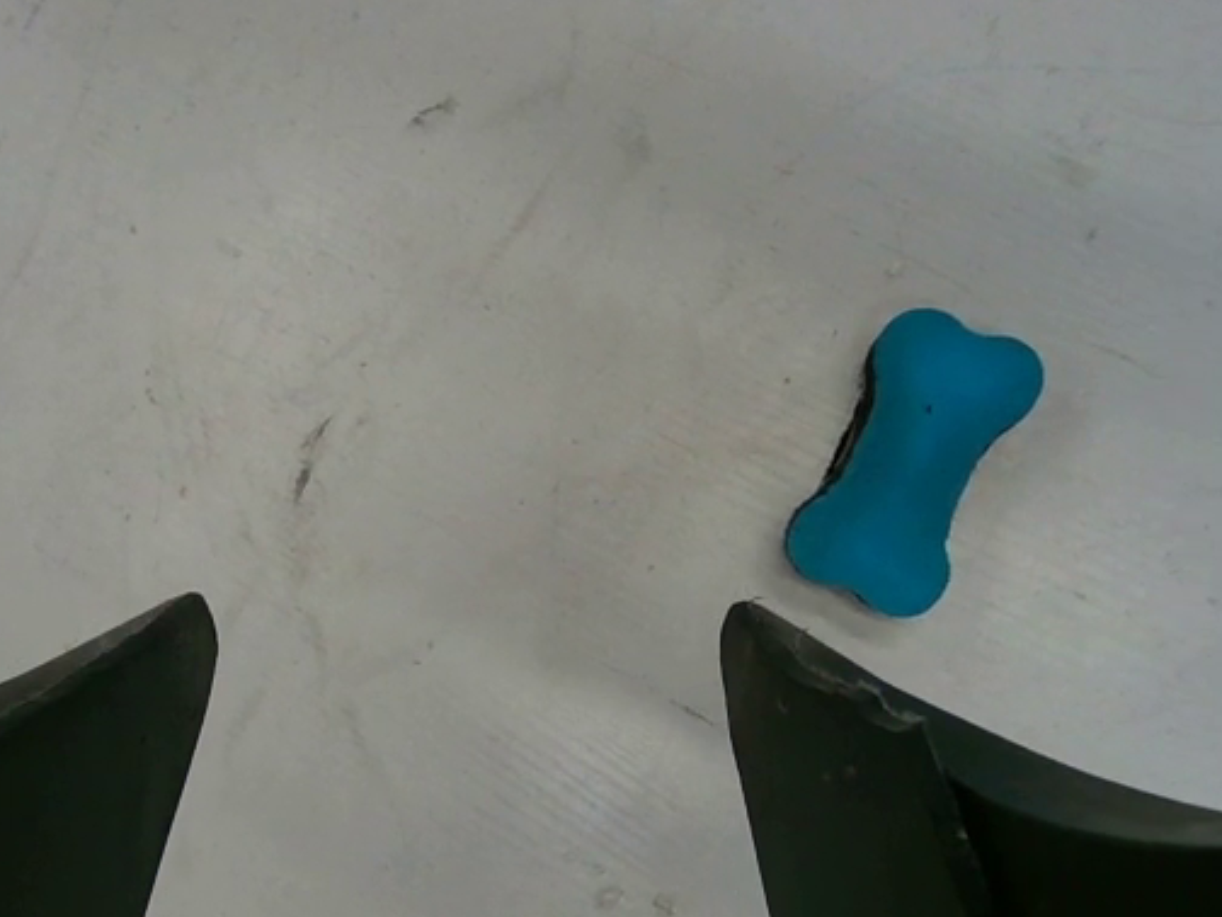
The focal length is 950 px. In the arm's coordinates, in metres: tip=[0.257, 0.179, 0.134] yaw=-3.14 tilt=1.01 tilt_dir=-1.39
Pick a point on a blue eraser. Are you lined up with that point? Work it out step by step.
Blue eraser: pixel (912, 462)
Spot straight below the gripper: (602, 616)
Error right in the picture ≈ 0.079 m
Error up in the picture ≈ 0.038 m
Picture right, in the arm's axes = (cos(yaw), sin(yaw)) = (cos(-3.14), sin(-3.14)) = (-1.000, -0.002)
Picture up, in the arm's axes = (-sin(yaw), cos(yaw)) = (0.002, -1.000)
Move = error right × picture right + error up × picture up = 0.079 × (-1.000, -0.002) + 0.038 × (0.002, -1.000) = (-0.079, -0.038) m
New position = tip + move = (0.257, 0.179) + (-0.079, -0.038) = (0.178, 0.141) m
Length of the move = √((-0.079)² + (-0.038)²) = 0.088 m
Lined up (within 0.02 m)? 0.088 ≥ 0.02, so no
